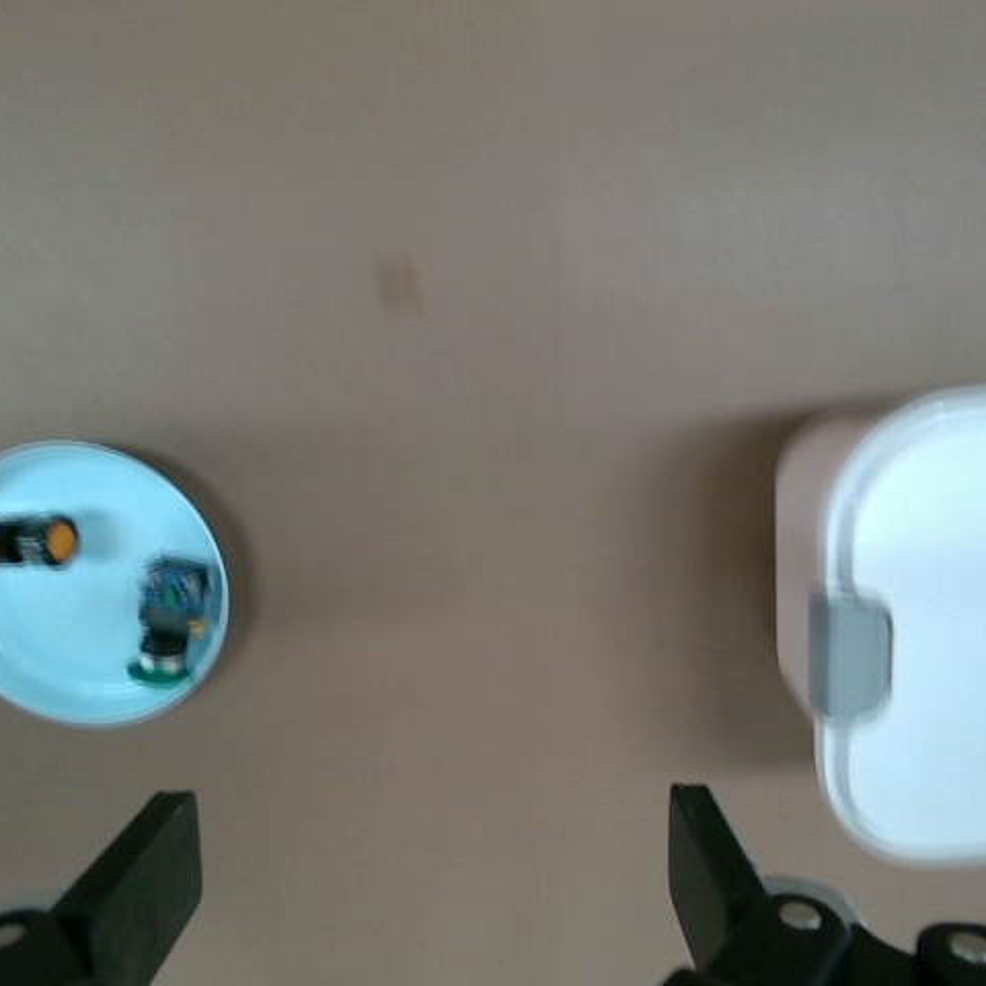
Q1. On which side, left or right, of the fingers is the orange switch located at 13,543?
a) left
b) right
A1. a

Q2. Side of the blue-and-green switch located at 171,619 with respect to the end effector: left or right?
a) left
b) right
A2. a

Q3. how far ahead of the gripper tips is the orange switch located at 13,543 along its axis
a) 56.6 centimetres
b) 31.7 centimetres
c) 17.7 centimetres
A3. b

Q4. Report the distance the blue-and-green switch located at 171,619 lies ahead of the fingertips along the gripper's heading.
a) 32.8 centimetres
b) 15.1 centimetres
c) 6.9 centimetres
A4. a

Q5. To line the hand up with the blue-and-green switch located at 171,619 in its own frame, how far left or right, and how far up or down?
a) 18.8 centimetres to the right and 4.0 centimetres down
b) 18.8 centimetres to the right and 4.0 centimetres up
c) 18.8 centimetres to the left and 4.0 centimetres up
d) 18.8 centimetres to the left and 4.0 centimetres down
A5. d

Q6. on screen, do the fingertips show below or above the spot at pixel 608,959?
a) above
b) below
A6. a

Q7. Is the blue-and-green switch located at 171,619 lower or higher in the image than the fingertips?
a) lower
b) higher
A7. b

